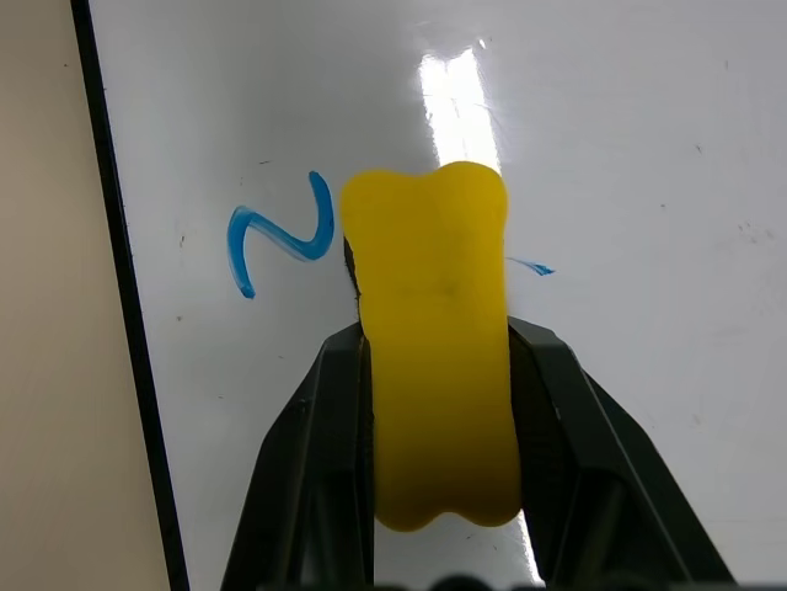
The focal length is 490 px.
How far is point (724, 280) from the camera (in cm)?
12.5
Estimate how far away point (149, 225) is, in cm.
13.0
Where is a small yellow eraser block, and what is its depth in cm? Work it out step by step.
Location: (424, 234)
Edge pixels: (422, 176), (441, 512)
Size in pixels = √((441 - 422)² + (512 - 176)²) = 337 px
Physical size ≈ 5.8 cm
Depth = focal length × physical size / size in pixels = 490 × 5.8 / 337 = 8.4 cm
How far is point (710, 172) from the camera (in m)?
0.125
